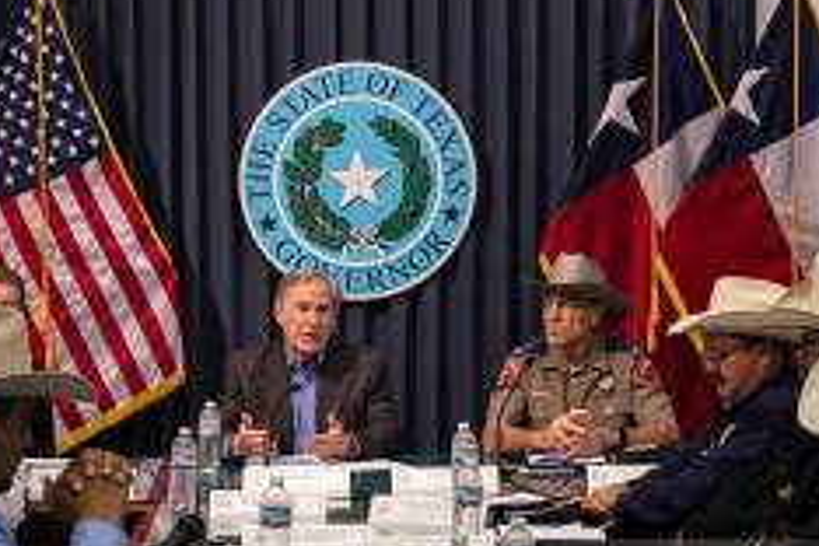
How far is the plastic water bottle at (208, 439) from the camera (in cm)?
513.3
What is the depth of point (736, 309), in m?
4.156
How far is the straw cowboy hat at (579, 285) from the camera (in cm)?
590.2
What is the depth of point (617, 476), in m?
5.068
